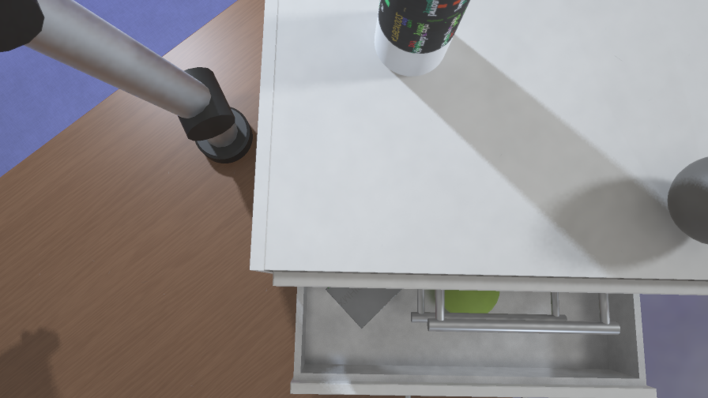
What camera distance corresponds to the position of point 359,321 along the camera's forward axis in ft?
2.049

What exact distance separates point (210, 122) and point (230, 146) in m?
0.134

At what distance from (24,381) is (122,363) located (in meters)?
0.142

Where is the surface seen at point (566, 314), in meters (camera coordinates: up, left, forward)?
(-0.155, -0.286, 0.660)

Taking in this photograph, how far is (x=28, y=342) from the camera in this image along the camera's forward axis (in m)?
0.738

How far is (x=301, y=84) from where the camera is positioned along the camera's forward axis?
0.396 metres

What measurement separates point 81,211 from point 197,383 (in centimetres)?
32.4

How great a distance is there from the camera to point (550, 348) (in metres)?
0.652

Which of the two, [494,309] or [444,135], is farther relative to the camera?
[494,309]

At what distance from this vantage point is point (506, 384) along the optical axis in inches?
22.62

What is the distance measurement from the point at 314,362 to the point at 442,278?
1.043 feet

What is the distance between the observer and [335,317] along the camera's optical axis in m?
0.650

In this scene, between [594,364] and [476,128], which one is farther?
[594,364]

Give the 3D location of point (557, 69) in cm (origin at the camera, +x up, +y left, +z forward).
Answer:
(10.7, -16.8, 40.6)

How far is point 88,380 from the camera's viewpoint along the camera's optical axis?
0.731m

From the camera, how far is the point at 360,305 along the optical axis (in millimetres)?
628

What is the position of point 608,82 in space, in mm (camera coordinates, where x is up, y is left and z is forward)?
(96, -209, 405)

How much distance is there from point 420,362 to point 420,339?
2.9 centimetres

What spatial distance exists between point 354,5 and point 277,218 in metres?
0.188

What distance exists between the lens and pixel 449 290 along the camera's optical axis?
1.970 feet
